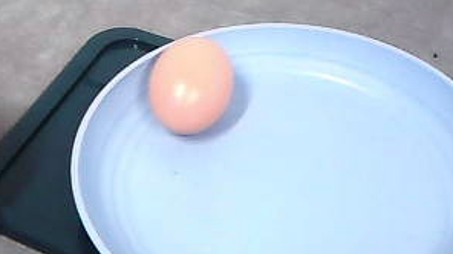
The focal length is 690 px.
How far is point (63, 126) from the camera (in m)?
0.38
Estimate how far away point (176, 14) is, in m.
0.46
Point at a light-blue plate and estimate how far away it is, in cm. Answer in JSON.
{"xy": [343, 211], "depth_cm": 32.7}
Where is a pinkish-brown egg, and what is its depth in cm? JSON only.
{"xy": [190, 86], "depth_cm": 34.4}
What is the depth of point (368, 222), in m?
0.32
